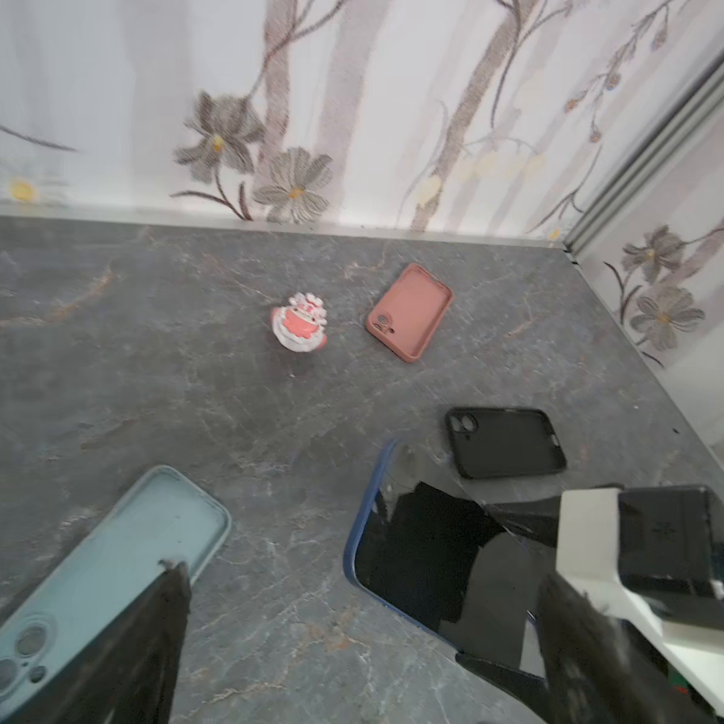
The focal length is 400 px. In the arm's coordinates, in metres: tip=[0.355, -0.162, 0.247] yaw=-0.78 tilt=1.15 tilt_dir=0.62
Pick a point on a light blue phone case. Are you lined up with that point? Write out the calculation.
Light blue phone case: at (165, 521)
Spot straight below the gripper: (228, 657)
Offset right in the picture ≈ -0.060 m
Offset up in the picture ≈ 0.076 m
Picture right, in the arm's axes = (cos(yaw), sin(yaw)) = (cos(-0.78), sin(-0.78)) = (0.711, -0.703)
Picture up, in the arm's axes = (-sin(yaw), cos(yaw)) = (0.703, 0.711)
Move = offset right · picture right + offset up · picture up = -0.060 · (0.711, -0.703) + 0.076 · (0.703, 0.711) = (0.011, 0.096) m
Target = tip + move = (0.355, -0.162) + (0.011, 0.096) = (0.366, -0.066) m
Distance to move = √(0.011² + 0.096²) = 0.097 m
Lined up (within 0.02 m)? 0.097 ≥ 0.02, so no
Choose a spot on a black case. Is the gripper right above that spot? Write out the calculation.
Black case: at (511, 446)
Spot straight below the gripper: (228, 657)
Offset right in the picture ≈ 0.275 m
Offset up in the picture ≈ 0.186 m
Picture right, in the arm's axes = (cos(yaw), sin(yaw)) = (cos(-0.78), sin(-0.78)) = (0.711, -0.703)
Picture up, in the arm's axes = (-sin(yaw), cos(yaw)) = (0.703, 0.711)
Move = offset right · picture right + offset up · picture up = 0.275 · (0.711, -0.703) + 0.186 · (0.703, 0.711) = (0.326, -0.061) m
Target = tip + move = (0.355, -0.162) + (0.326, -0.061) = (0.681, -0.223) m
Distance to move = √(0.326² + (-0.061)²) = 0.332 m
Lined up (within 0.02 m)? 0.332 ≥ 0.02, so no
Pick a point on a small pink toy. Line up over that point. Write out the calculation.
Small pink toy: at (298, 320)
Spot straight below the gripper: (228, 657)
Offset right in the picture ≈ 0.014 m
Offset up in the picture ≈ 0.253 m
Picture right, in the arm's axes = (cos(yaw), sin(yaw)) = (cos(-0.78), sin(-0.78)) = (0.711, -0.703)
Picture up, in the arm's axes = (-sin(yaw), cos(yaw)) = (0.703, 0.711)
Move = offset right · picture right + offset up · picture up = 0.014 · (0.711, -0.703) + 0.253 · (0.703, 0.711) = (0.188, 0.170) m
Target = tip + move = (0.355, -0.162) + (0.188, 0.170) = (0.543, 0.008) m
Distance to move = √(0.188² + 0.170²) = 0.253 m
Already lined up (within 0.02 m)? 0.253 ≥ 0.02, so no
